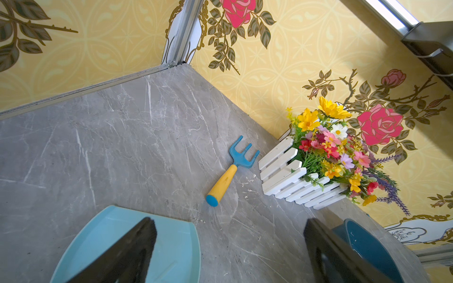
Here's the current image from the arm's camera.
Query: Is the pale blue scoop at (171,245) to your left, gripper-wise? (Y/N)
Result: Y
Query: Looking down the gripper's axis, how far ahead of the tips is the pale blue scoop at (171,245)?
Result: About 72 mm
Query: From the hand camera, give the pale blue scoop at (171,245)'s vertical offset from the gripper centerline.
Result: Down 139 mm
